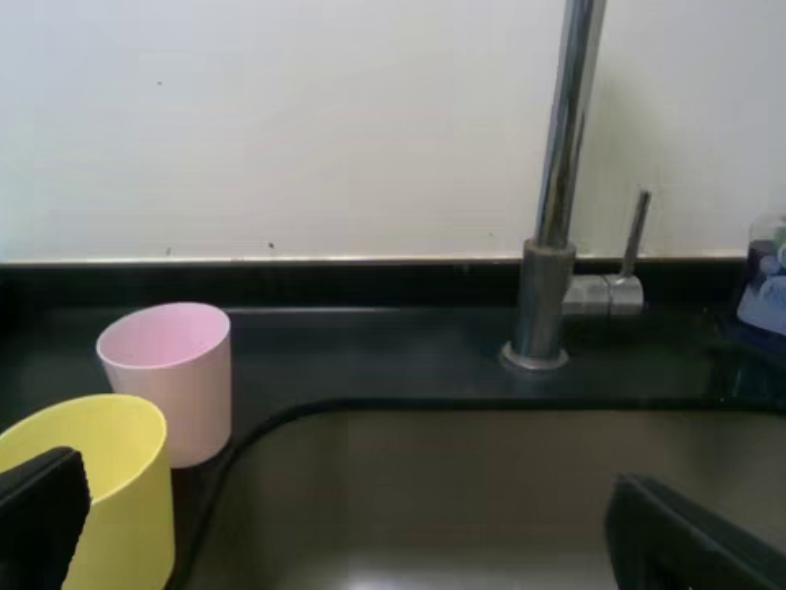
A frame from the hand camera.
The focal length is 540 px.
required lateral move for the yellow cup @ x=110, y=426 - Left.
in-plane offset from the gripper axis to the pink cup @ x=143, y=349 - Left by 0.129 m and down by 0.106 m.
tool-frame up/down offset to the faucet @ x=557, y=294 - Down by 0.099 m.
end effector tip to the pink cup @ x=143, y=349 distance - 0.263 m.
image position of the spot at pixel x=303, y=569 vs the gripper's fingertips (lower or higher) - Lower.
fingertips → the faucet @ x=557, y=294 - 0.320 m.
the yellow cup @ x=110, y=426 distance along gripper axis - 0.129 m.
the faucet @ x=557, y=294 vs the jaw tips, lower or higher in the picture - Higher.
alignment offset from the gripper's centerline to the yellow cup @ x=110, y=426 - Left by 0.118 m and down by 0.102 m.
